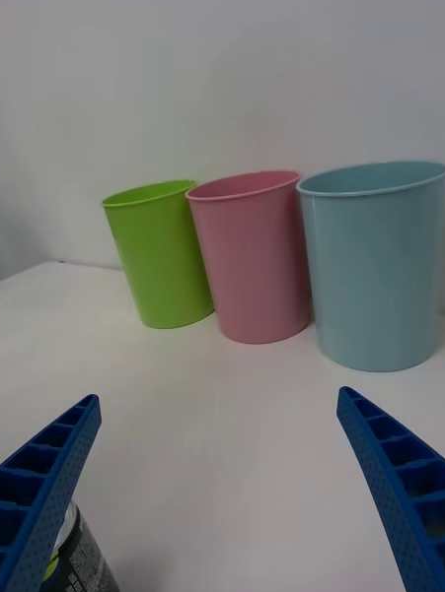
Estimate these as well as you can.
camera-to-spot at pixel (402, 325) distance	44 centimetres
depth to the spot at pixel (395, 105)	49 centimetres
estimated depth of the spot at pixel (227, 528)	33 centimetres
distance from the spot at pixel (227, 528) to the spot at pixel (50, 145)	89 centimetres
